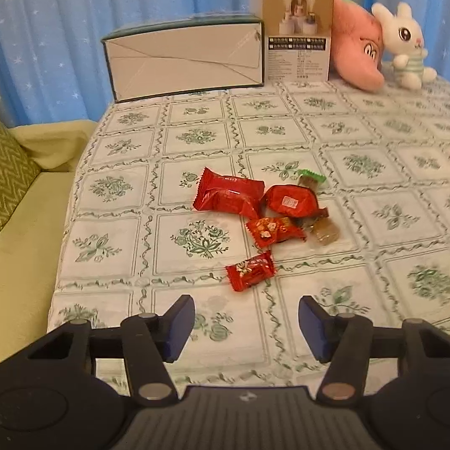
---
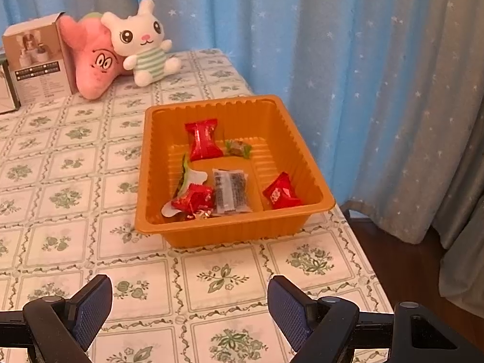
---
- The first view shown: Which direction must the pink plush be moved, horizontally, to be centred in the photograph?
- left
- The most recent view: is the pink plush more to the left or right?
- left
